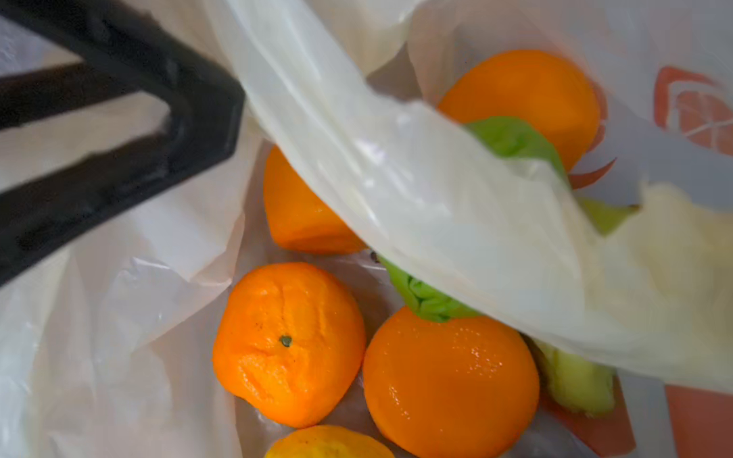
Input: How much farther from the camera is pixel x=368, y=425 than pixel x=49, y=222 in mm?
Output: 141 mm
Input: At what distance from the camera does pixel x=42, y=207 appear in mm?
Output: 70 mm
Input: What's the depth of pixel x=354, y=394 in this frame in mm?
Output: 216 mm
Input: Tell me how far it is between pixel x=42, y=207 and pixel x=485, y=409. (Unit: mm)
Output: 172 mm
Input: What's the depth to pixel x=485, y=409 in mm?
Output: 189 mm
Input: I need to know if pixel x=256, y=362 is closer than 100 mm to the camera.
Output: no
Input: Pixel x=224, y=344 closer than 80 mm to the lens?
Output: no
